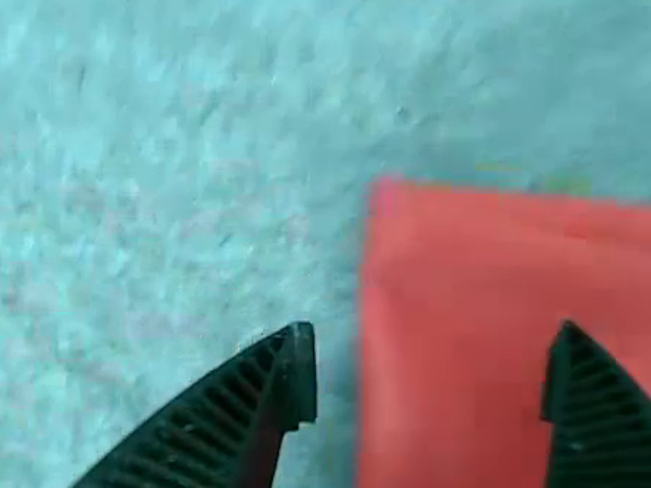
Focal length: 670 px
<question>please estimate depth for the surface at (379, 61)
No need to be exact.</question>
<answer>15 cm</answer>
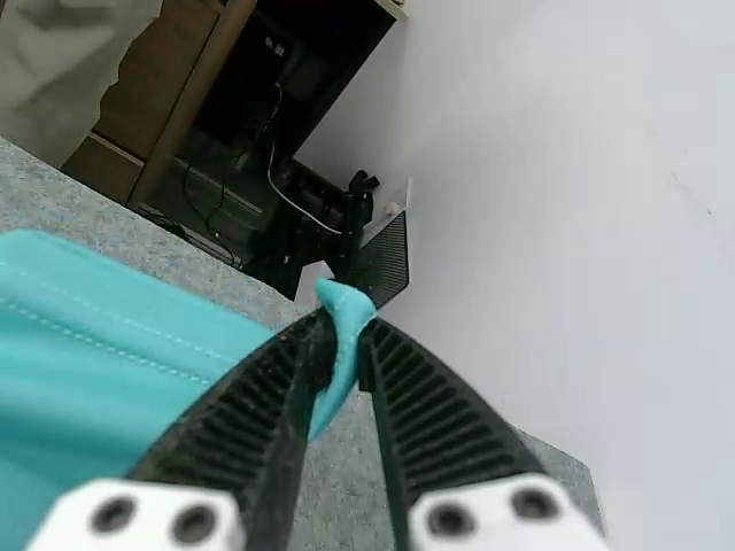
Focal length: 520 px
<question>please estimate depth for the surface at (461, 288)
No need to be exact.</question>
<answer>102 cm</answer>
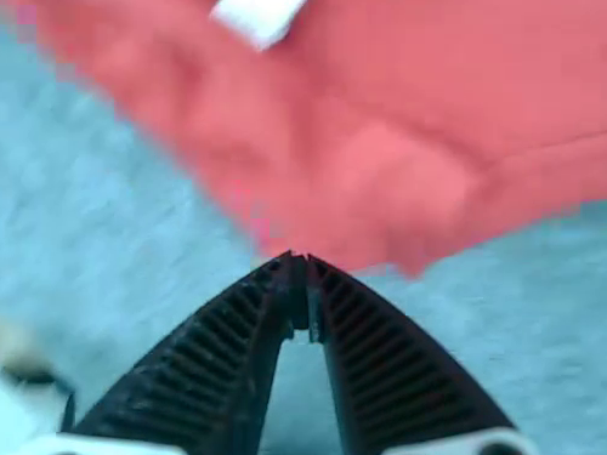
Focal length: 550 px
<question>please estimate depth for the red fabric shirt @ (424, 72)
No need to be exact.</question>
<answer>16 cm</answer>
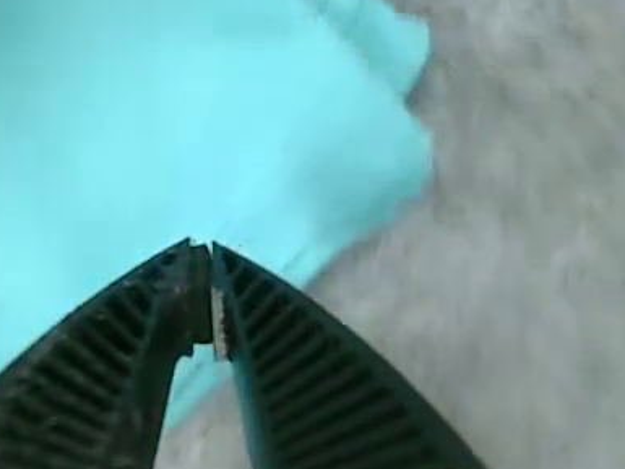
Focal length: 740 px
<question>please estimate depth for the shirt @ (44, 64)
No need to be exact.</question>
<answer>17 cm</answer>
